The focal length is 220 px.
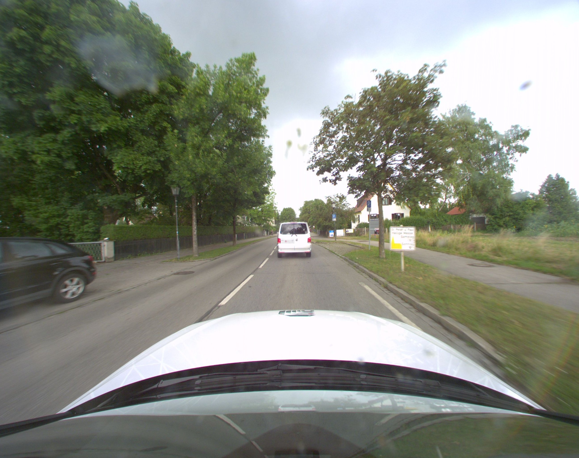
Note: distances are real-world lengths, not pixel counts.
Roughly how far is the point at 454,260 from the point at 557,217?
105ft

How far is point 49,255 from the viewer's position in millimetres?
5060

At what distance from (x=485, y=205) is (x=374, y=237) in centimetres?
1534

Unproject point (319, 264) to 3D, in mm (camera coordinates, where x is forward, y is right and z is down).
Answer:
(9397, 1131, 1583)

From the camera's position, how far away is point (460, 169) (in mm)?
26169

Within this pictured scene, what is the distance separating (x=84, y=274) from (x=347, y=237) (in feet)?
85.0

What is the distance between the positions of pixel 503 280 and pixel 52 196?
2175 cm

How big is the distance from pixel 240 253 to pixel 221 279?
8588 millimetres

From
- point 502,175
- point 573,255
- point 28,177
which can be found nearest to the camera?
point 573,255

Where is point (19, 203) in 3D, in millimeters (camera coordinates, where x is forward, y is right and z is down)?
(11092, -14004, -1200)

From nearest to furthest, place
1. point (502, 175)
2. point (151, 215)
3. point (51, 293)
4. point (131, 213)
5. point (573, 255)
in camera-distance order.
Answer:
1. point (51, 293)
2. point (573, 255)
3. point (131, 213)
4. point (151, 215)
5. point (502, 175)

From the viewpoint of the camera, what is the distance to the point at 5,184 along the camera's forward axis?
12.0 metres

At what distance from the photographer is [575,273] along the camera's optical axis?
6.08m

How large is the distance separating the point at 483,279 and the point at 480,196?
3063 cm

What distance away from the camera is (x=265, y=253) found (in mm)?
14817

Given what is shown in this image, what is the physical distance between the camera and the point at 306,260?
35.6 ft

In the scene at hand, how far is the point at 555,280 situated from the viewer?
588 cm

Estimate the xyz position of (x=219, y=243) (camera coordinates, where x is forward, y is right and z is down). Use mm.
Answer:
(26061, -8976, 1827)

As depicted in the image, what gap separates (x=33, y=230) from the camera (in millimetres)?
12763

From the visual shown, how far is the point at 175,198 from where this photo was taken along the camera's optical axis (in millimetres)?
15156

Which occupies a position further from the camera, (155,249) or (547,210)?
(547,210)

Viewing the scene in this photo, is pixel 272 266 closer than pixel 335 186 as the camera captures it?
Yes
